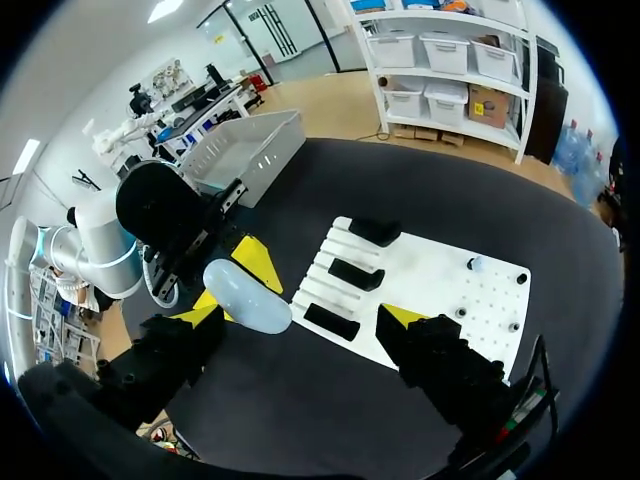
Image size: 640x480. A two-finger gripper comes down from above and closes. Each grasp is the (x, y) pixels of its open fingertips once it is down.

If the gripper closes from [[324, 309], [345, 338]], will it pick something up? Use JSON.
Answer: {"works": false, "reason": "too_narrow"}

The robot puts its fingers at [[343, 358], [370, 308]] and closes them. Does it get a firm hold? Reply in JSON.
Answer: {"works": true}

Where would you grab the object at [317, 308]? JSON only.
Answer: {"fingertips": [[326, 339], [343, 307]]}

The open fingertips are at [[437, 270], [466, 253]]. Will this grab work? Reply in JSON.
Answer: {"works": false, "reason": "misses"}

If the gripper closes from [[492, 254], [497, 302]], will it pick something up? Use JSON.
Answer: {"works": false, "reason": "misses"}

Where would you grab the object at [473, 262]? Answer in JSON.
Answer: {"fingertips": [[474, 250], [476, 280]]}

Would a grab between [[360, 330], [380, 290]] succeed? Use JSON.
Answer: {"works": false, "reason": "finger_hits_object"}

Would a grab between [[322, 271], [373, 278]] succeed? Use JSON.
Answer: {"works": false, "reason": "finger_hits_object"}

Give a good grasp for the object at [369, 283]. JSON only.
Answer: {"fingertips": [[350, 295], [364, 263]]}

